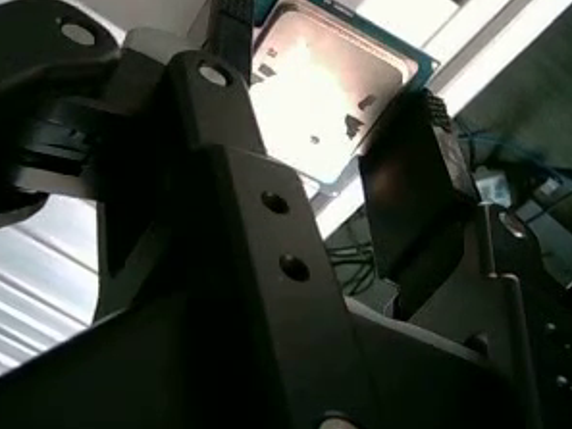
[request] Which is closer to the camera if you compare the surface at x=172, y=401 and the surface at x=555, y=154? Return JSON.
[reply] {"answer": "surface at x=172, y=401"}
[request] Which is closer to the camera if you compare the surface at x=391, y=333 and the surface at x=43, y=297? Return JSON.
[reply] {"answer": "surface at x=391, y=333"}
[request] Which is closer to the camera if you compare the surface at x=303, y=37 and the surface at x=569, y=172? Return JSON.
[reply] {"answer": "surface at x=303, y=37"}
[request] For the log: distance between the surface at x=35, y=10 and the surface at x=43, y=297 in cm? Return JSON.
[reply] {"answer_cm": 36.6}
